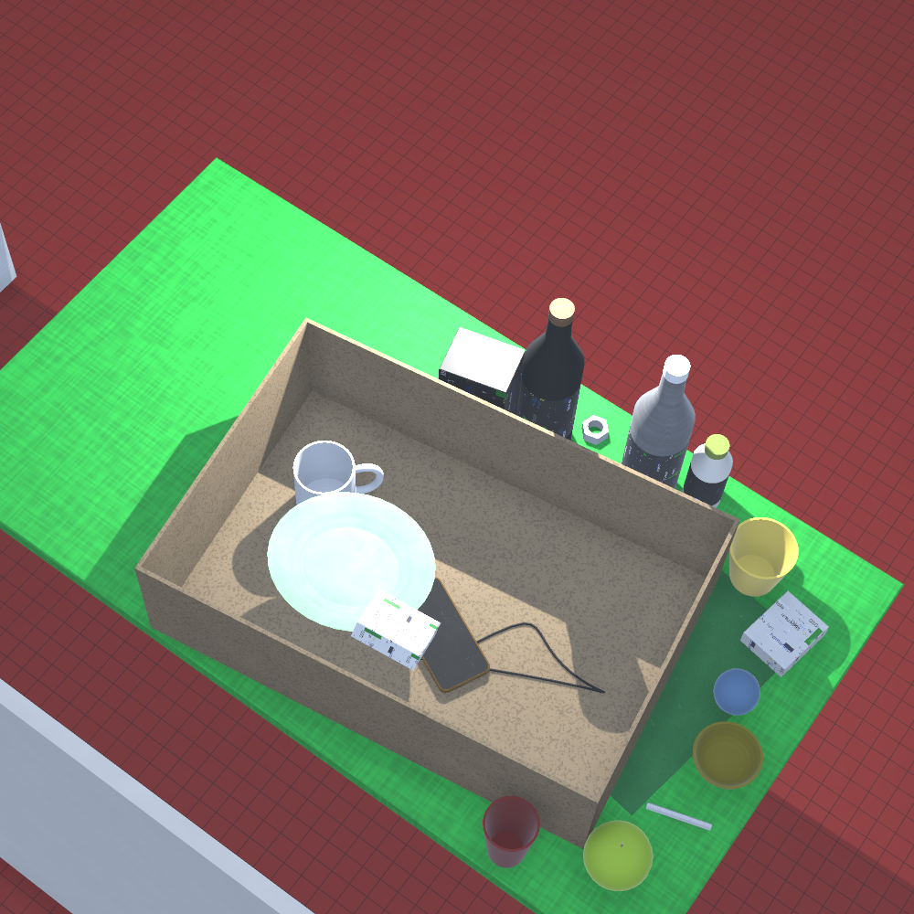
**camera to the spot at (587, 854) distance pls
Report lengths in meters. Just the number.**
2.09

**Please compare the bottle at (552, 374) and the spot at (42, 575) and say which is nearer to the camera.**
bottle at (552, 374)

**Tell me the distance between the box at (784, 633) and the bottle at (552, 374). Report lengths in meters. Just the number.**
0.44

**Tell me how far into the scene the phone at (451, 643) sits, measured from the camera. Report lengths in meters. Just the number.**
2.25

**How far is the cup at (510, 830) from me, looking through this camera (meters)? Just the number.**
2.15

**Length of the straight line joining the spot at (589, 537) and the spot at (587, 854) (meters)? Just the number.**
0.44

